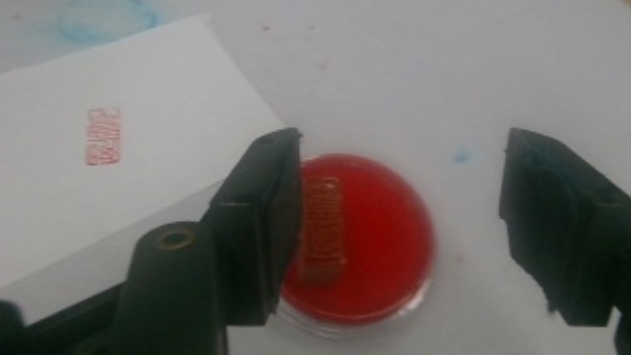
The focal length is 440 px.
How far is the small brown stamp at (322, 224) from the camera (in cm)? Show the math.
True size ≈ 4.0 cm
Edges: (322, 178), (322, 284)
Size in the image = 284 - 178 = 106 px
Distance from the camera = focal length · true size / size in the image = 440 · 4.0 / 106 = 16.6 cm
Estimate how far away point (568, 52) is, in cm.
32.1
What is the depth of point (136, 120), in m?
0.205
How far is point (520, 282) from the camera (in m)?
0.203
